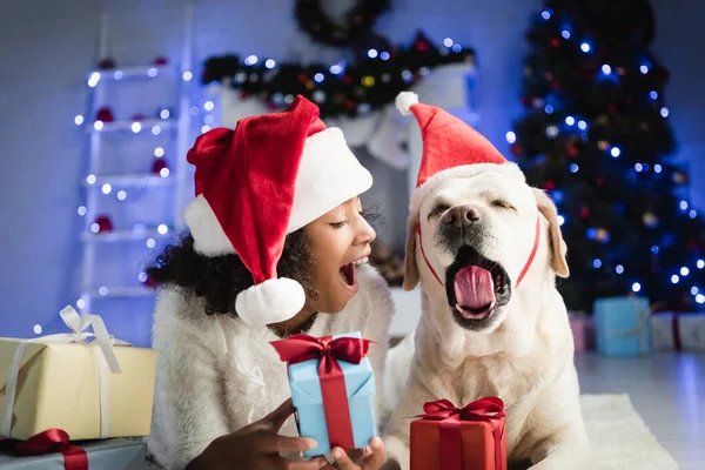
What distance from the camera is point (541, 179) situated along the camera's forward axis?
454cm

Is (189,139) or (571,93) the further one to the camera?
(189,139)

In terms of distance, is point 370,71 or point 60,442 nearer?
point 60,442

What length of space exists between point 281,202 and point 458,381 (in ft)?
1.80

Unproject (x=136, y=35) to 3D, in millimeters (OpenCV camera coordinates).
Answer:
(-1933, -1785, 5887)

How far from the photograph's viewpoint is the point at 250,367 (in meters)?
1.37

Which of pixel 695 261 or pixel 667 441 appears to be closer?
pixel 667 441

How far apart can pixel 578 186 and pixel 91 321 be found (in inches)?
150

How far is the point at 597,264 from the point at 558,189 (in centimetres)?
58

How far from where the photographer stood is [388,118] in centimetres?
515

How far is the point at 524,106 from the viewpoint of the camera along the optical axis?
4.94m

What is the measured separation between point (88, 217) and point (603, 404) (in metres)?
4.57

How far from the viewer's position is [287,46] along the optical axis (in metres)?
5.70

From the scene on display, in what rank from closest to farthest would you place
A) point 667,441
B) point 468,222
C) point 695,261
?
1. point 468,222
2. point 667,441
3. point 695,261

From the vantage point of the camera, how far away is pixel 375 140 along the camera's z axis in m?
5.15

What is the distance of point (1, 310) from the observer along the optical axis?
5.68 m

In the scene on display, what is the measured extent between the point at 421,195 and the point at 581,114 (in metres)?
3.59

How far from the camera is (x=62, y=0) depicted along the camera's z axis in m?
6.04

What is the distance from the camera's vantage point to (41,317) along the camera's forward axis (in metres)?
5.59

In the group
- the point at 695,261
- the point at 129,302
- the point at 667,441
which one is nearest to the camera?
the point at 667,441

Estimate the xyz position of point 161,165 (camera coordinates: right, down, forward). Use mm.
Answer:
(-1568, -574, 5395)

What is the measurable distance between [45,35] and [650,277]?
549 cm

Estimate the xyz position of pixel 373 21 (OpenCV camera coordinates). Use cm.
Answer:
(17, -176, 543)
